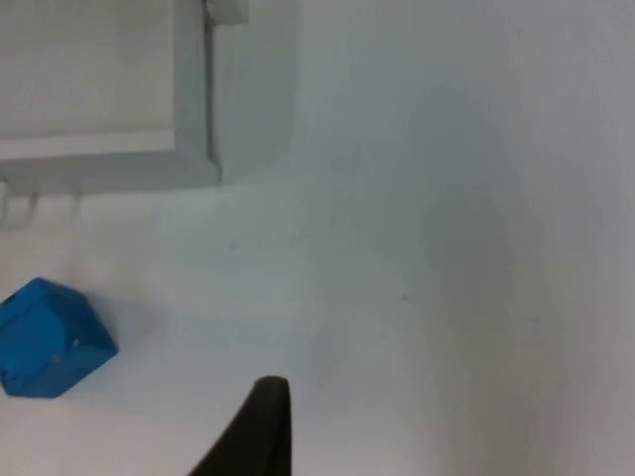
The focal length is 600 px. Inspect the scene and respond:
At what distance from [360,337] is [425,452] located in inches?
2.87

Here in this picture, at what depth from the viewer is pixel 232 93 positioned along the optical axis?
0.415 metres

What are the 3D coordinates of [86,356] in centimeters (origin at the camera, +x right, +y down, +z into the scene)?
(-13.3, 5.9, 35.2)

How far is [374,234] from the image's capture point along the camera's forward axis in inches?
14.77

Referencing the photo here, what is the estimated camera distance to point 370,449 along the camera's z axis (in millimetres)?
343

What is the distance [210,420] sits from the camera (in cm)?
36.0

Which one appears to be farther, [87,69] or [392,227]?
[87,69]

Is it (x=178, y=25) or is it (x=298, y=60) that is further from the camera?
(x=298, y=60)

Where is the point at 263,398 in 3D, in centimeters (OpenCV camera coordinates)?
(-0.9, 2.5, 10.6)

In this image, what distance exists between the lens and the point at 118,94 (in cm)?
42.8

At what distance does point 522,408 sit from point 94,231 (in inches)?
11.29

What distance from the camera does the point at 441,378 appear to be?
1.140 ft

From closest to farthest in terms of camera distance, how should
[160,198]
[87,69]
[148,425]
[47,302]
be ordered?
1. [47,302]
2. [148,425]
3. [160,198]
4. [87,69]

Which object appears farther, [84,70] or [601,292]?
[84,70]

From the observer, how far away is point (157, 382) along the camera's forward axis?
14.59 inches

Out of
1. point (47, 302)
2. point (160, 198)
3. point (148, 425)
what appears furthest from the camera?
point (160, 198)

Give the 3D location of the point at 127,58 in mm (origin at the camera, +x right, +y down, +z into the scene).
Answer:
(-135, -141, 435)

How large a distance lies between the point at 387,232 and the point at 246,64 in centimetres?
15.6

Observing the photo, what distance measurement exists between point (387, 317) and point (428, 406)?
2.17 inches

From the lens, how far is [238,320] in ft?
1.224

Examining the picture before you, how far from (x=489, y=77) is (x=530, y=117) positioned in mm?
38

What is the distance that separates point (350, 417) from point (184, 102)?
0.204 meters

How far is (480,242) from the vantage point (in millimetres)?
365
